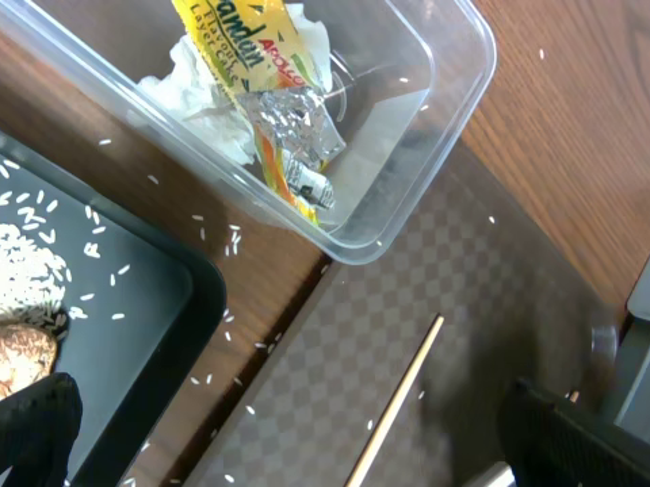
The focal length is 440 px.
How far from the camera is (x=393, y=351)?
31.6 cm

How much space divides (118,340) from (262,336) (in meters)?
0.08

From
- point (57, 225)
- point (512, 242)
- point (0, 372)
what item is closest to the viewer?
point (0, 372)

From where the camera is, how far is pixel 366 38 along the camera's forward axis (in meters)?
0.25

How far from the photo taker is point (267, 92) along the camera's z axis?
224 millimetres

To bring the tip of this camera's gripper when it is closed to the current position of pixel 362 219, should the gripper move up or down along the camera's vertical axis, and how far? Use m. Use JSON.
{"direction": "up", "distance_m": 0.045}

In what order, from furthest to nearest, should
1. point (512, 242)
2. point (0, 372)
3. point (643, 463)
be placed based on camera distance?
point (512, 242)
point (0, 372)
point (643, 463)

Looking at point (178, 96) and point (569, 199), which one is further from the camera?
point (569, 199)

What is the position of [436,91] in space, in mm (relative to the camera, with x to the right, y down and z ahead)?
(56, -78, 229)

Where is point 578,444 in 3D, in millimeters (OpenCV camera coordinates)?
(41, 33, 75)

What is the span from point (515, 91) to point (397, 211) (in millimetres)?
225

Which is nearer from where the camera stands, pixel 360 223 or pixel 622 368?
pixel 360 223

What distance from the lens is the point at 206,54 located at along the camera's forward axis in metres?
0.21

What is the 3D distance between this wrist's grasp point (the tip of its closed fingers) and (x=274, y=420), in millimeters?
202

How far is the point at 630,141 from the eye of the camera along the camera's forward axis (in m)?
0.43

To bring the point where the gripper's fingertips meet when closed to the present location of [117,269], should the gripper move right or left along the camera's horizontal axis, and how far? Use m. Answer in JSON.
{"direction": "left", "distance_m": 0.104}

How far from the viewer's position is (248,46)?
0.721ft

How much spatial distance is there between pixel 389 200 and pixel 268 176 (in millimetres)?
58

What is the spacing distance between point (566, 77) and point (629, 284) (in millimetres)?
211

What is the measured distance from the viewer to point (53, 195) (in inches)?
8.34

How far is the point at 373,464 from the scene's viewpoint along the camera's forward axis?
1.038ft

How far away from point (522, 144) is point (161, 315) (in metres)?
0.30

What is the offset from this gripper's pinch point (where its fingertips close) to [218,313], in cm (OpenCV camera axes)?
(-5.1, 0.5, 14.7)

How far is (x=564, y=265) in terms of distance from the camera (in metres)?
0.39

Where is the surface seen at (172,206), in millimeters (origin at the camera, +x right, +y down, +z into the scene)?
(-86, -21, 242)

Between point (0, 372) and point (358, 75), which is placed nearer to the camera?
point (0, 372)

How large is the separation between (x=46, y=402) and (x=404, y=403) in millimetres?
283
